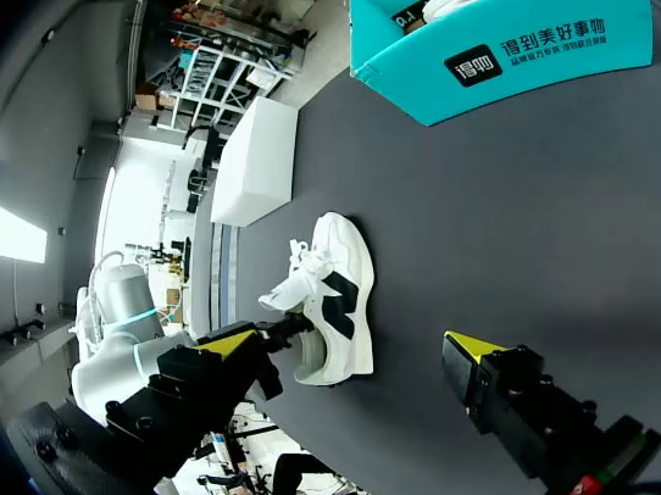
Point 321,374 sits 14.0 inches from the camera.
Point 421,221 lies at a distance from point 205,355 of about 12.9 inches.
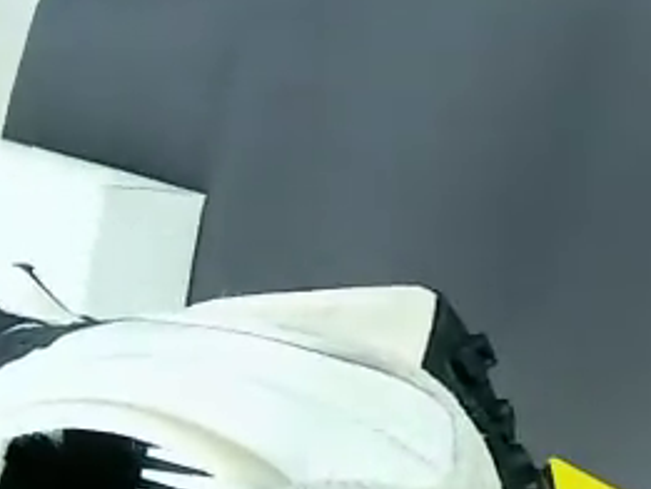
Point 619,128 sits 13.3 inches from the camera.
Point 619,128 lies at a distance from point 110,138 of about 17.2 inches.
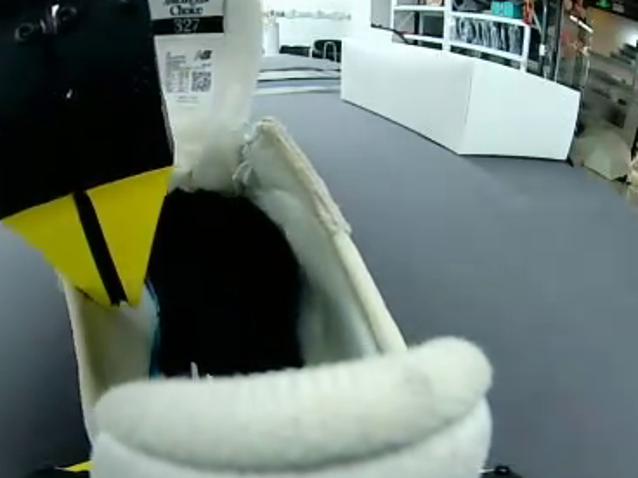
Point 304,37 sits 142.8 inches from the camera.
Point 37,378 lies at a distance from point 304,37 of about 165.4 inches.
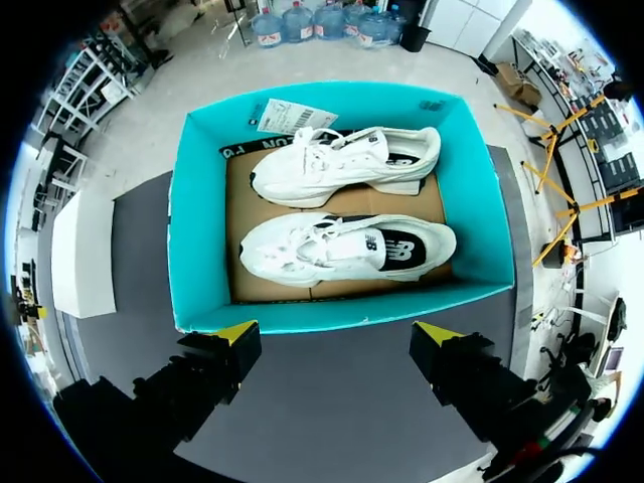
Point 480,301 sits 13.6 inches from the camera.
Point 365,418 lies at a distance from point 295,129 of about 21.3 inches.
